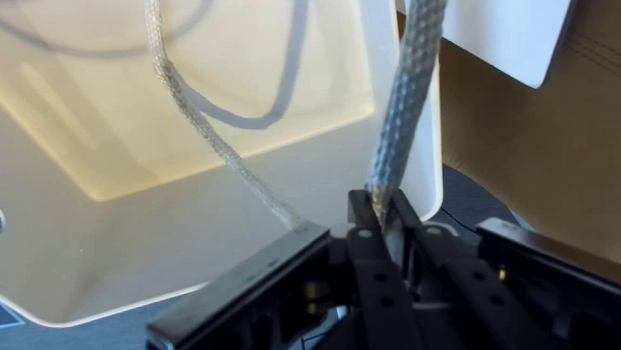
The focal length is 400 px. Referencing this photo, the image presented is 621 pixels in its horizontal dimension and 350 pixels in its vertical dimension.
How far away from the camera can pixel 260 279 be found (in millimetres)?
101

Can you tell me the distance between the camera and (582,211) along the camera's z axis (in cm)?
27.0

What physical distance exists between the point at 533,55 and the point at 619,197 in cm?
10.1

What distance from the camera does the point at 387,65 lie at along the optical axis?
0.341 meters

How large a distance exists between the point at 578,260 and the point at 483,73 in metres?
0.240

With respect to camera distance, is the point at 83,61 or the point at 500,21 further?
the point at 83,61

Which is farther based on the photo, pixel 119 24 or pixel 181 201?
pixel 181 201

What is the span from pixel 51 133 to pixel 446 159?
0.412 metres

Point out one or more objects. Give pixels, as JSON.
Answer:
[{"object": "rope", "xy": [411, 83]}]

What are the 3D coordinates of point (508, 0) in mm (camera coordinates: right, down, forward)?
(111, -97, 222)

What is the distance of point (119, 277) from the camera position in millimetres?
396

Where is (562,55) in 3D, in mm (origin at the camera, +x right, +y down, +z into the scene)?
(149, -71, 234)

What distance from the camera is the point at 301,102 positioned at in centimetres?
42.3

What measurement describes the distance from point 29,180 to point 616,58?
1.583 feet

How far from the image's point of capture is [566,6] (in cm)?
19.2

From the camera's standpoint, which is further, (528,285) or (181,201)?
(181,201)

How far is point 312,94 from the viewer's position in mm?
417

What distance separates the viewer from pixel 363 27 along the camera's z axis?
0.369m
